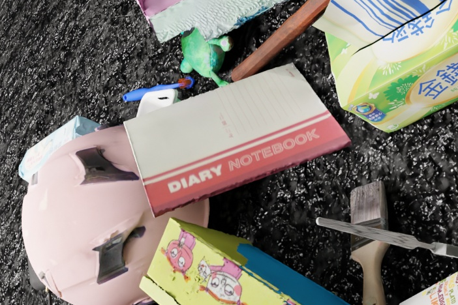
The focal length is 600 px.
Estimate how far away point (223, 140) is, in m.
0.629
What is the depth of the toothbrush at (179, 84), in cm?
90.3
